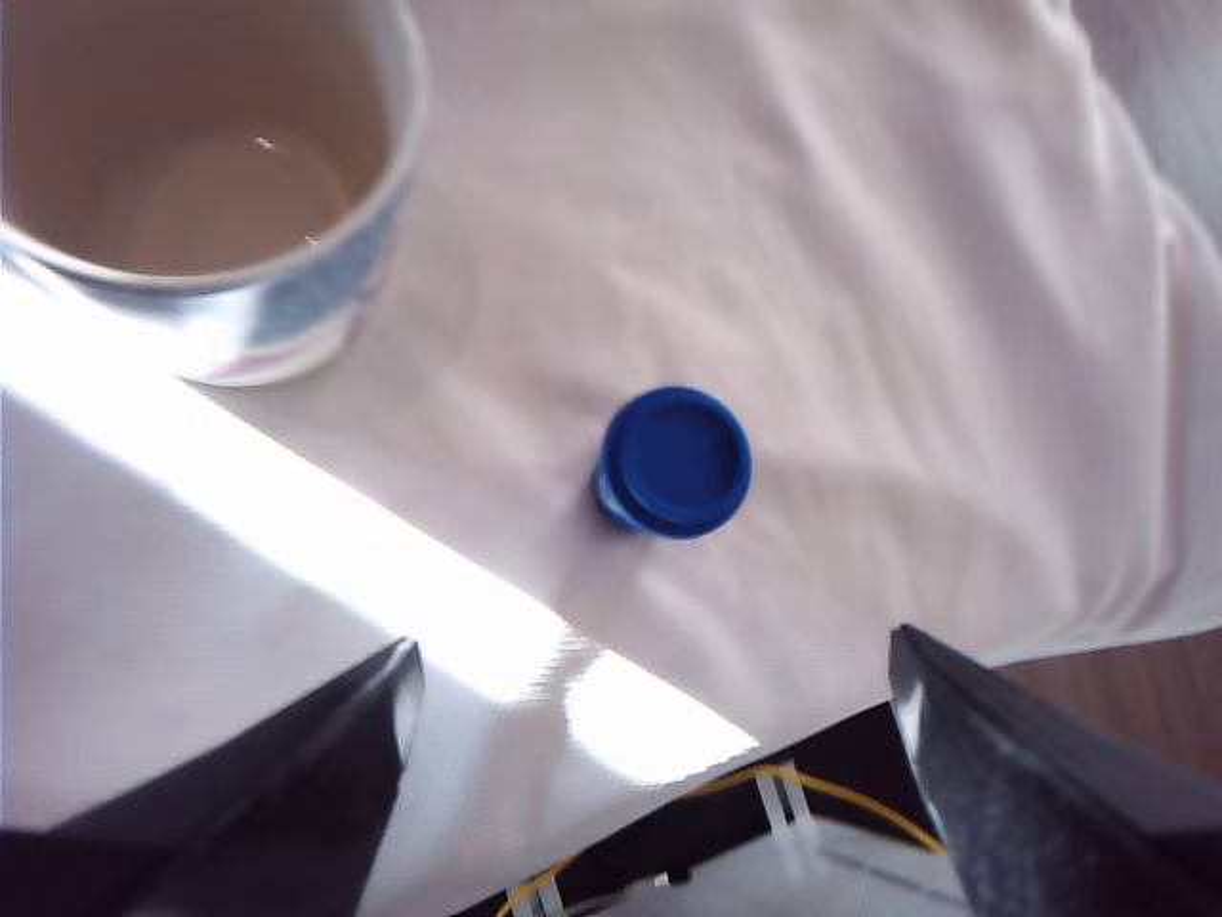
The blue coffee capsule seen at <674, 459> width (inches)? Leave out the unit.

1.3

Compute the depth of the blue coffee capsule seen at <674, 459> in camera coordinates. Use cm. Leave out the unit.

19.1

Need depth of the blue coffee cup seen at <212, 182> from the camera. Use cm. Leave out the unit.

20.4

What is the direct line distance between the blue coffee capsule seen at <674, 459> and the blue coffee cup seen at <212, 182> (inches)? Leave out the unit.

5.0

